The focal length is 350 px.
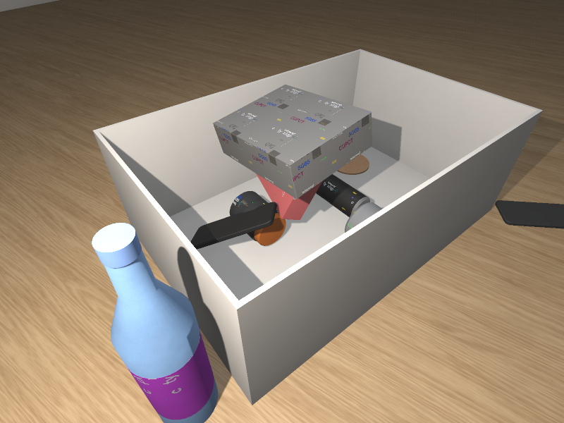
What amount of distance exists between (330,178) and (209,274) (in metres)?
0.439

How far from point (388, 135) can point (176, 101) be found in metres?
0.668

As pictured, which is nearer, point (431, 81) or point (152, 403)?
point (152, 403)

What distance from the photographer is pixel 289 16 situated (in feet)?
6.198

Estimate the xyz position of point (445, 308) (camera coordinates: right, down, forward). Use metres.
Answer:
(0.257, 0.153, 0.557)

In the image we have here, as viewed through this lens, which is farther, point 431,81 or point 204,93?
point 204,93

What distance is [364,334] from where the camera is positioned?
524mm

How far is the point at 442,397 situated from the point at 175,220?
1.764ft

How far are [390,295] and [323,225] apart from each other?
0.186 m

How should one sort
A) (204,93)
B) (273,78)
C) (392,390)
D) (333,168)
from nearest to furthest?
(392,390) < (333,168) < (273,78) < (204,93)

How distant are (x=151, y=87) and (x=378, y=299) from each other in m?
1.044

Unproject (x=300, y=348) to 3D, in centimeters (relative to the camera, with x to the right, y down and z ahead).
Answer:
(2.4, 17.6, 45.5)

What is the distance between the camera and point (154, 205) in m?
0.408

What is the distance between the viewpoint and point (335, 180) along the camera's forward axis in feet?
2.339

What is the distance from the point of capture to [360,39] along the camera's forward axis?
1.591 metres

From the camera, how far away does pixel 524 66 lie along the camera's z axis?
1.331m

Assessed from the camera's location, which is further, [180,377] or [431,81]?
[431,81]

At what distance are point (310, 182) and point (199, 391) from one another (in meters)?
0.303

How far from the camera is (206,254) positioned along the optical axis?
2.097ft

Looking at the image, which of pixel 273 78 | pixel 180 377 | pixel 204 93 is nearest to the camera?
pixel 180 377

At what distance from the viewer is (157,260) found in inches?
22.99

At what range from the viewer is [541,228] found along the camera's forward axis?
0.689 m

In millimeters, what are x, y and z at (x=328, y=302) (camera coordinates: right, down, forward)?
(56, 110, 430)
